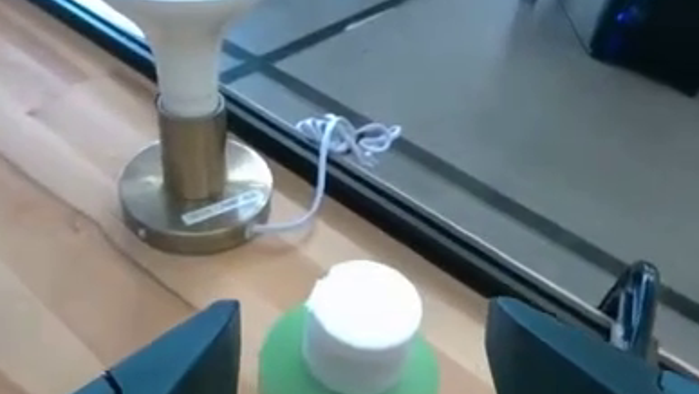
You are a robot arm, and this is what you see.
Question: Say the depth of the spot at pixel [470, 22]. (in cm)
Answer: It's roughly 262.9cm from the lens.

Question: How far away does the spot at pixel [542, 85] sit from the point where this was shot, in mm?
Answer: About 2298mm.

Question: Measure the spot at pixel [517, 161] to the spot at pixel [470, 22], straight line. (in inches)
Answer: It comes to 37.4in.

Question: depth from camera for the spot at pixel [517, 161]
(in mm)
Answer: 1929mm, roughly.

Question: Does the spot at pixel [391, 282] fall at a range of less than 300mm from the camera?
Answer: Yes.

